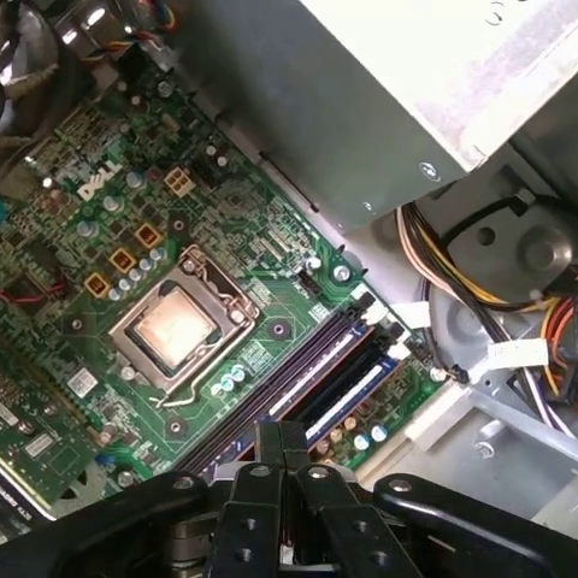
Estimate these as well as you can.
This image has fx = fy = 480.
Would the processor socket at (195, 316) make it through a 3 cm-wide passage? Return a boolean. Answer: false
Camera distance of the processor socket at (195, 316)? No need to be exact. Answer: 24 cm
